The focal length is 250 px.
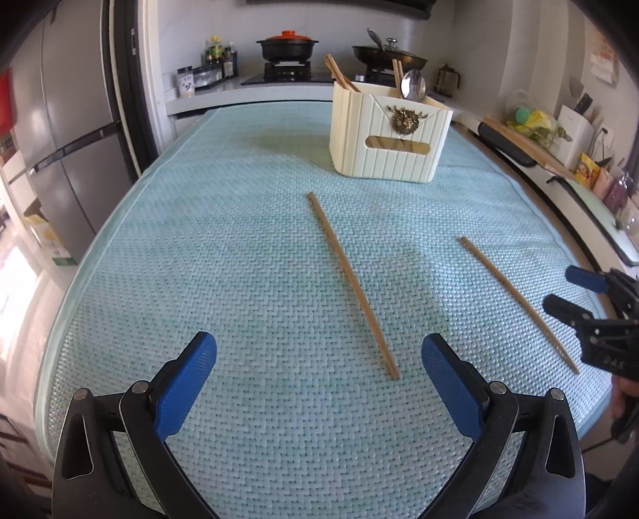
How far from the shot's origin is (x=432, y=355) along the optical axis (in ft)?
0.313

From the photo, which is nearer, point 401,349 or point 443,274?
point 401,349

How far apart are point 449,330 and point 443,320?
1.0cm

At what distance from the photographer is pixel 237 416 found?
134 mm

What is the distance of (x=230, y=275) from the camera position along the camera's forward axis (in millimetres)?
213

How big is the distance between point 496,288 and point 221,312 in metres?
0.272

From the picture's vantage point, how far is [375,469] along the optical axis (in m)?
0.112

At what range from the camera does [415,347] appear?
0.172m

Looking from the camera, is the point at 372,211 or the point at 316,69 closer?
the point at 372,211

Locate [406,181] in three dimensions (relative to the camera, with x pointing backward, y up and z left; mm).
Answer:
(-342, 125, -135)

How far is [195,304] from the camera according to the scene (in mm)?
189

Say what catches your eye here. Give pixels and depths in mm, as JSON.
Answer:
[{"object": "cream utensil holder", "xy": [390, 135], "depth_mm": 282}, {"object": "pale blue woven mat", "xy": [223, 248], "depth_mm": 235}]

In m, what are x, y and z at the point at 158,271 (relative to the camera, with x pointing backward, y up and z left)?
(-0.210, -0.007, 0.158)

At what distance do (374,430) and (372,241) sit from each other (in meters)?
0.178

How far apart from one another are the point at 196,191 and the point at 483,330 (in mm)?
377

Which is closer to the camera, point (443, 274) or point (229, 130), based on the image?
point (443, 274)

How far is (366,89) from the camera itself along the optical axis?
326mm

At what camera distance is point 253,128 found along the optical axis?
471mm
